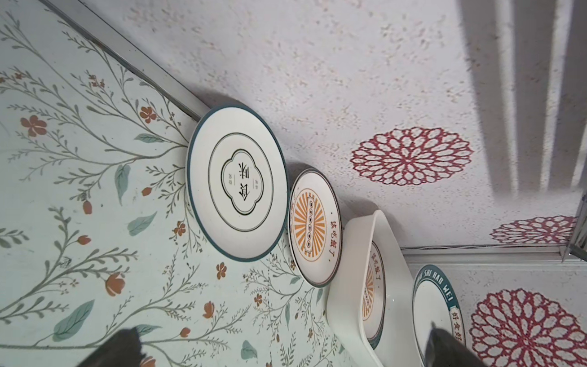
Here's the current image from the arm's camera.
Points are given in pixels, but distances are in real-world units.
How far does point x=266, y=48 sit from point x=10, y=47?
Close to 20.3 cm.
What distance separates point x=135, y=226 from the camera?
Close to 26.3 cm.
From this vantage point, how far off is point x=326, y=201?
The camera is 55.5 cm from point x=326, y=201.
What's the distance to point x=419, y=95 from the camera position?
Close to 34.4 cm.
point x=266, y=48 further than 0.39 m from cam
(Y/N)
N
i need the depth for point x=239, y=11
Roughly 26.8 cm from the viewpoint.
